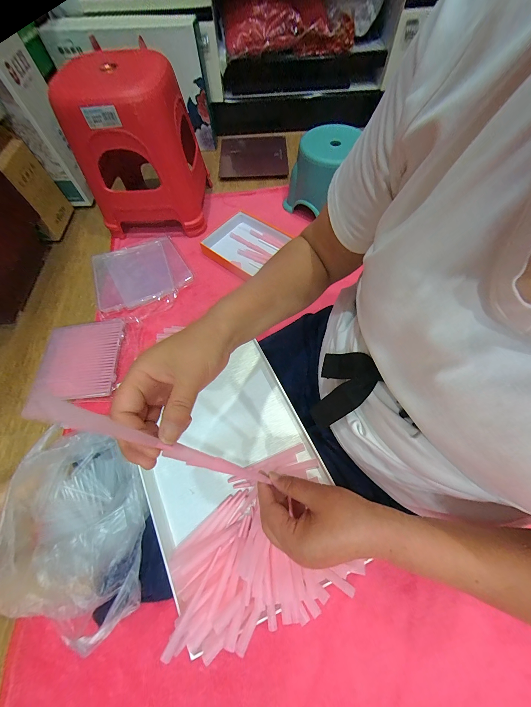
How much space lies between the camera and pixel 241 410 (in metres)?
0.414

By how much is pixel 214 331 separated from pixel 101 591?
379 mm

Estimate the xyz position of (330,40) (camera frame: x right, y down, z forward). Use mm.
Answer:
(233, -1123, 895)

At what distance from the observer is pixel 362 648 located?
1.332 ft

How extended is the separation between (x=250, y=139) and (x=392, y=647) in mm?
1548

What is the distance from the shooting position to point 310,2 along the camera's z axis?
2.824 feet

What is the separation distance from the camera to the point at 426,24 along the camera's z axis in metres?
0.169

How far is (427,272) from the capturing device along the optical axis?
0.179 metres

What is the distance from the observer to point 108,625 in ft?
1.035

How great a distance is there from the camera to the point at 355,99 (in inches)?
39.46

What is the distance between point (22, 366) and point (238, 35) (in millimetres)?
1260

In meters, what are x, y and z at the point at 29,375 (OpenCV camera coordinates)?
(-0.592, 0.056, 0.626)

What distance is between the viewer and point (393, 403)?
10.20 inches

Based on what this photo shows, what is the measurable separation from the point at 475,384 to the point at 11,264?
3.589ft

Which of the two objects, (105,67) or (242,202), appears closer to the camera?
(105,67)

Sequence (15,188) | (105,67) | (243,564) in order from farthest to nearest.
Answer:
1. (15,188)
2. (105,67)
3. (243,564)

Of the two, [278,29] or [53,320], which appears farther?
[278,29]

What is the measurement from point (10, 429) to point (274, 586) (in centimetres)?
65.4

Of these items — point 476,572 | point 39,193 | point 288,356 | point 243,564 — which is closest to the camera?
point 476,572

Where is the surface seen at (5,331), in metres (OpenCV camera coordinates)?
(-0.699, -0.060, 0.673)

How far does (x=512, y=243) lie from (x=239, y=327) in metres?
0.213

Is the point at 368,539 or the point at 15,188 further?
the point at 15,188

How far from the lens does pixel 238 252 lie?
770 mm
